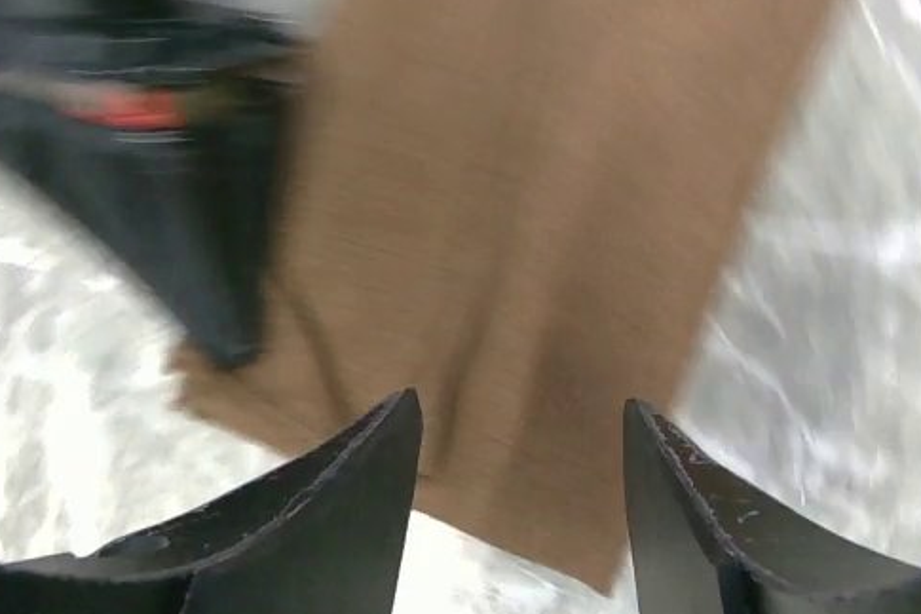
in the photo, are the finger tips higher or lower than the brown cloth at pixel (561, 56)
Lower.

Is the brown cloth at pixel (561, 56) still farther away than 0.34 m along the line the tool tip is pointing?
No.

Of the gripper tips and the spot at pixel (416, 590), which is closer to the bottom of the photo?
The spot at pixel (416, 590).

